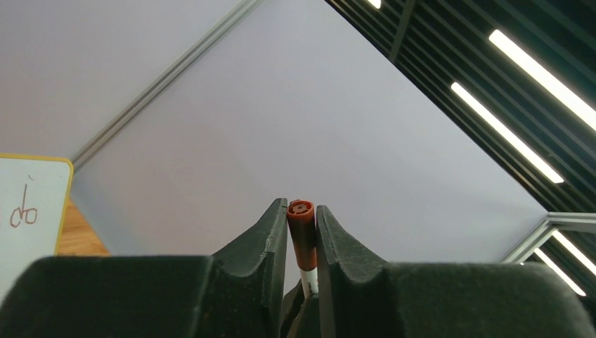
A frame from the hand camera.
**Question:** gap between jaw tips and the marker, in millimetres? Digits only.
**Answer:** 15

